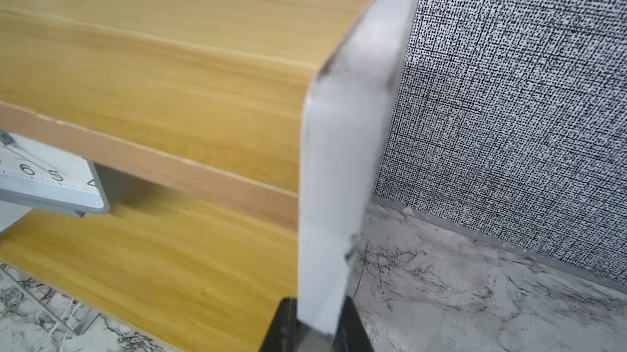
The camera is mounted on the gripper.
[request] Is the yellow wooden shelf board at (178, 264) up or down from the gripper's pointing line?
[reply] Down.
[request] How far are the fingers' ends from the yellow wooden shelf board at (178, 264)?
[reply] 19.4 cm.
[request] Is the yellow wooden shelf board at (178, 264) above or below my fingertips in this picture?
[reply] Above.
